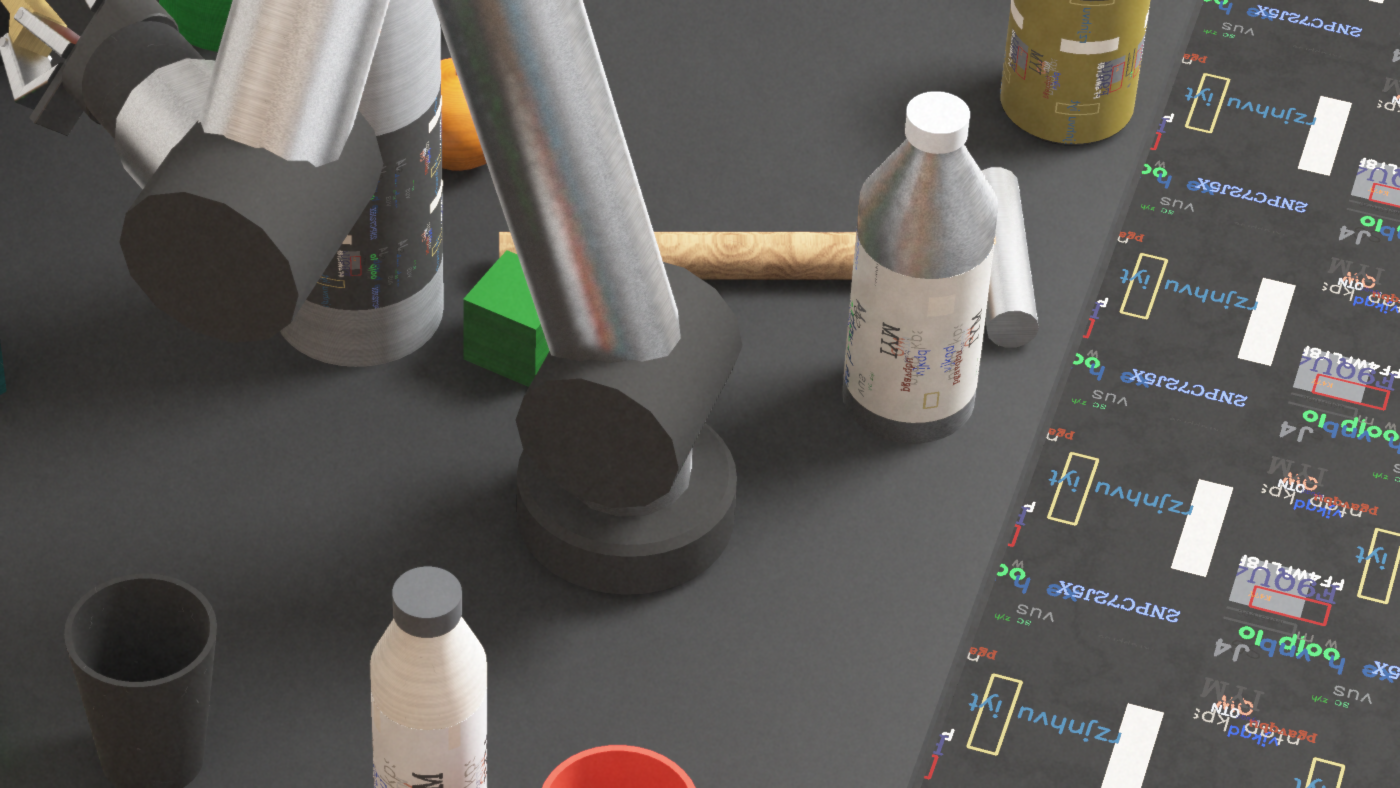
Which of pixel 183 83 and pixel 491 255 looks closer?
pixel 183 83

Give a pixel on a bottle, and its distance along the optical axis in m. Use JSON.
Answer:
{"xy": [920, 280], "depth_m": 1.923}

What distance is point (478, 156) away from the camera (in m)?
2.109

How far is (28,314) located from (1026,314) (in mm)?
514

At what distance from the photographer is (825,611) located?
192.0 cm

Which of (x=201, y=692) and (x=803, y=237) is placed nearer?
(x=201, y=692)

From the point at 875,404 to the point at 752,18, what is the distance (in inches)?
13.05

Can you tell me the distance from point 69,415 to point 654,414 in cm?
33.6

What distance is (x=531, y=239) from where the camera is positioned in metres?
1.806

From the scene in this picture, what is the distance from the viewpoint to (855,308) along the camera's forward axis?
1967 mm

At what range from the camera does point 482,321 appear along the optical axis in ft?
6.583

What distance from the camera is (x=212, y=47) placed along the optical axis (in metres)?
2.196

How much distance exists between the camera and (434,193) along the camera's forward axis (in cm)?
198.0

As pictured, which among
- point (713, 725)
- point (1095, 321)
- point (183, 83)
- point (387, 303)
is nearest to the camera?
point (183, 83)

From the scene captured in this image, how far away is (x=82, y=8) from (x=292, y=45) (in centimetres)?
60.5

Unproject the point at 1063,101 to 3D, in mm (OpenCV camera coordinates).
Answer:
(196, -158, 2141)

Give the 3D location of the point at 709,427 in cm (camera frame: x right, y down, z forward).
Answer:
(0.5, 1.7, 195.9)

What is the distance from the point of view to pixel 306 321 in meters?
2.013
